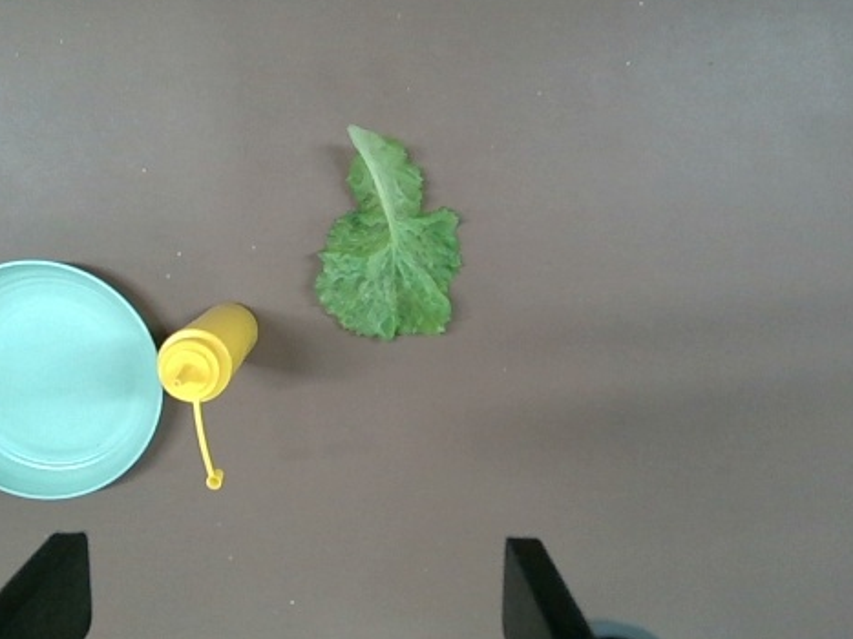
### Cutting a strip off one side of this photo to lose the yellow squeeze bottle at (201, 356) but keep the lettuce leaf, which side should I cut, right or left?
left

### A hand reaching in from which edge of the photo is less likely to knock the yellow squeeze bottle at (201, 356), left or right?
right

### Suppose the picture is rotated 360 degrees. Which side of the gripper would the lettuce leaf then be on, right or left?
right

